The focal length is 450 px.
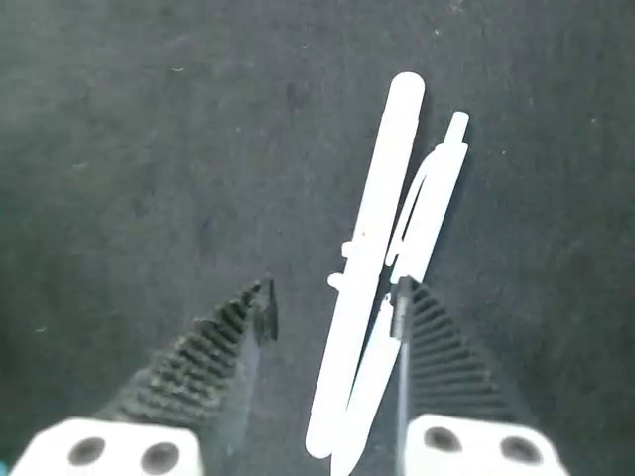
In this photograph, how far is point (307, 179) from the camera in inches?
6.61

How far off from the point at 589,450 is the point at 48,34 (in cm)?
26.3

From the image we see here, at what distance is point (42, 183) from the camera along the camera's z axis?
0.170 metres

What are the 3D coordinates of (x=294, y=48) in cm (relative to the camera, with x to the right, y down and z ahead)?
(-1.2, -7.0, 16.4)

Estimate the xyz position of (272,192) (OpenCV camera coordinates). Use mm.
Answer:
(-20, -17, 169)

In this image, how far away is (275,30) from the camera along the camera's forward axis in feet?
0.537

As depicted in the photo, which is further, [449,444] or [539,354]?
[539,354]

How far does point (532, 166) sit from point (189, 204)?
0.129 m

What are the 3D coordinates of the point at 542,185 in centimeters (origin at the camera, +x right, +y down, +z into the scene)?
(8.0, -2.0, 16.7)

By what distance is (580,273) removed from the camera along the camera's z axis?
6.69 inches

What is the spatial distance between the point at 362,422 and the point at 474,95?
0.432ft

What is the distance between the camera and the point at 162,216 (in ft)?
0.558

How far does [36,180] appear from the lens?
17.0cm

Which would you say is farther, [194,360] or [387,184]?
[387,184]

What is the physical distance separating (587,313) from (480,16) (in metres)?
0.118

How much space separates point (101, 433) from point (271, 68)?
132 mm

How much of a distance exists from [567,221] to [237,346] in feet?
0.434

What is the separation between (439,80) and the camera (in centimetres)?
16.4

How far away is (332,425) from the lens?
0.579 feet

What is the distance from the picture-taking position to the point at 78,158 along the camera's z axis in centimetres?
16.9

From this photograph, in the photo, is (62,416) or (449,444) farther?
(62,416)
